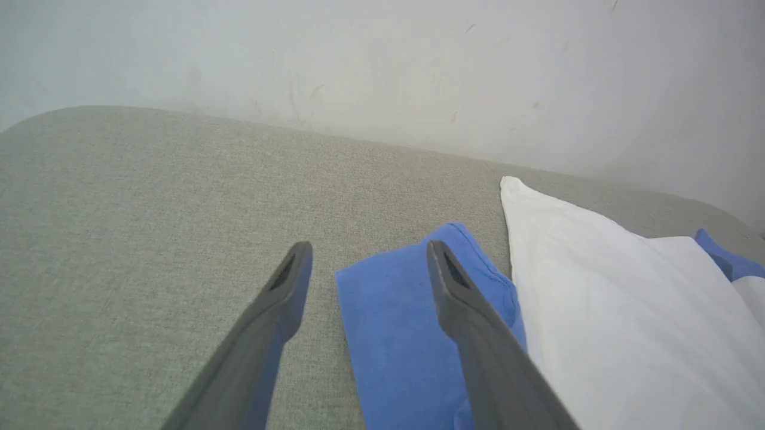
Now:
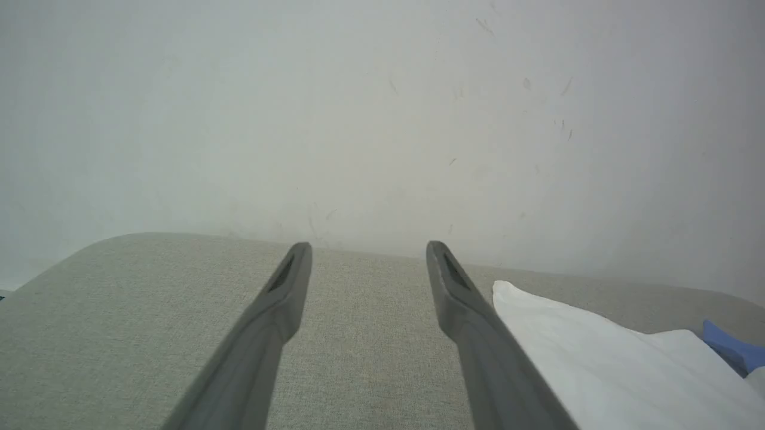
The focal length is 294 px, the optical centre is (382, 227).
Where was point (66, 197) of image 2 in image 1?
out of view
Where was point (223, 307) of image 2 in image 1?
[199, 195]
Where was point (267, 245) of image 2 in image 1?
[243, 125]
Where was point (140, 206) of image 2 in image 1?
[76, 73]
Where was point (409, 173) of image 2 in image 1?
[414, 41]
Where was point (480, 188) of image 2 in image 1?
[496, 68]
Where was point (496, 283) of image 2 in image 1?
[504, 179]
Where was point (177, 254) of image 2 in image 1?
[131, 131]
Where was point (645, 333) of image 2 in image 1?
[646, 237]
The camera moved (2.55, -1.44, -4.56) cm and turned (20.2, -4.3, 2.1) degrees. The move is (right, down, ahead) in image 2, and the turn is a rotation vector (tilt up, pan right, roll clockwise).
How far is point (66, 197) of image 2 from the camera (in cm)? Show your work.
Match in image 1: out of view, so can't triangulate
Estimated depth ~ 57.5 cm
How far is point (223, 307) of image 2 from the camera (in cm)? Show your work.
Match in image 1: (199, 195)
Lens distortion: small
With the camera's turn undone = (199, 195) rotated by (-20.2, 4.3, -2.1) degrees = (225, 306)
Disparity in x = 225 - 223 = 2 px, too small to triangulate
Estimated depth ~ 31.0 cm
